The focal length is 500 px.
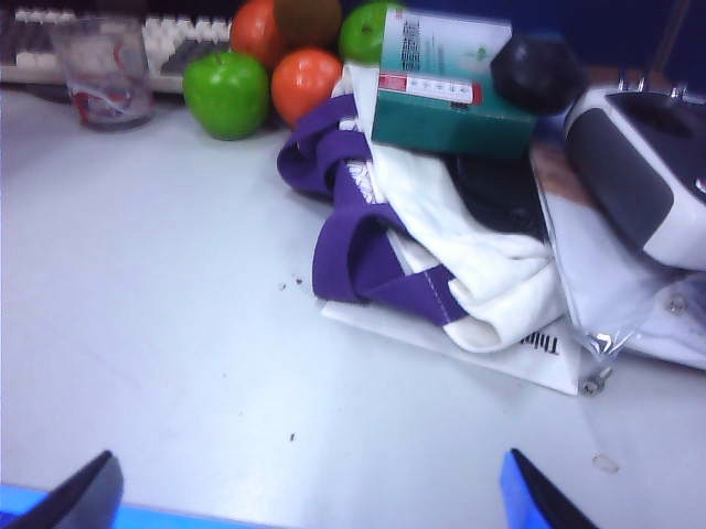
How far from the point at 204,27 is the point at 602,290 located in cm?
53.9

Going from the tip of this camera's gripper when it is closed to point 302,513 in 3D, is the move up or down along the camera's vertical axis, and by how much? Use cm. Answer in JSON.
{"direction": "down", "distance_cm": 6.7}

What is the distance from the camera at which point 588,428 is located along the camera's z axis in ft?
0.821

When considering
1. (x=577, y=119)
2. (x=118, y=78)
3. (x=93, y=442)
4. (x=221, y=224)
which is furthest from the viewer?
(x=118, y=78)

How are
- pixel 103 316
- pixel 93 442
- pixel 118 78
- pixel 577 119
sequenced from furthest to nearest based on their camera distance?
pixel 118 78
pixel 577 119
pixel 103 316
pixel 93 442

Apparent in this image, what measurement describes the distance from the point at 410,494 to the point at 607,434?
10.5 cm

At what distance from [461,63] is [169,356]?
0.282 meters

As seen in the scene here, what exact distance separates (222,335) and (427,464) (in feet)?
0.438

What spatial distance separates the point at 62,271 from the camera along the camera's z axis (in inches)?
12.79

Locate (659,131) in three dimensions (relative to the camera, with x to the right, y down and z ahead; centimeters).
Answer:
(17.8, -7.8, 30.0)

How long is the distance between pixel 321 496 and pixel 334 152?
0.222m

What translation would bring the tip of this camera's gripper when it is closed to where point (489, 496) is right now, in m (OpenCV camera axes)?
(0.065, 0.065, 0.124)

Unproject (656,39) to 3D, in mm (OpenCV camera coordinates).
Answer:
(368, -277, 621)

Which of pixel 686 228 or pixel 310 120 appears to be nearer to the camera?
pixel 686 228

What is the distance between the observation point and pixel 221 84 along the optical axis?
45.2 cm

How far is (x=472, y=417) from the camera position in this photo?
0.825 ft

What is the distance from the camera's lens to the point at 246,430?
0.787 feet

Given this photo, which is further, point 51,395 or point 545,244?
point 545,244

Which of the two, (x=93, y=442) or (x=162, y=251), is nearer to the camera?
(x=93, y=442)

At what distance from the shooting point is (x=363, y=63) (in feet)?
1.548

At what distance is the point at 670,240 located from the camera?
262 mm

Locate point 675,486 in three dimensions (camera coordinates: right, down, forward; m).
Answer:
(0.144, 0.102, 0.227)

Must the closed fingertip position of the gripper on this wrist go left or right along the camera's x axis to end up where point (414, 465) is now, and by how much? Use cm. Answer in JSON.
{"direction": "right", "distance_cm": 3.4}

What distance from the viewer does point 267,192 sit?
0.417 m

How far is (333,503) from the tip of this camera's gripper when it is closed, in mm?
135

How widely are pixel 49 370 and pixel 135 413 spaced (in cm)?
5.8

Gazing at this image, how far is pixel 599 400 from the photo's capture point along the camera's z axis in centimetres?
26.4
